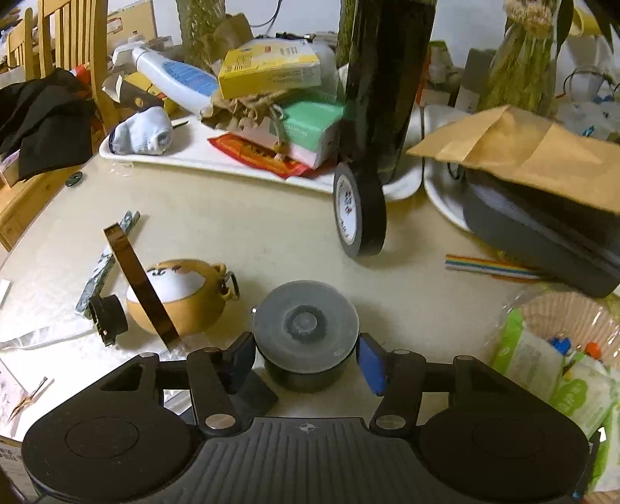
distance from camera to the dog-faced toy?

The depth is 15.5cm.

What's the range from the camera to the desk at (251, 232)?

Depth: 24.7cm.

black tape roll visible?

Yes

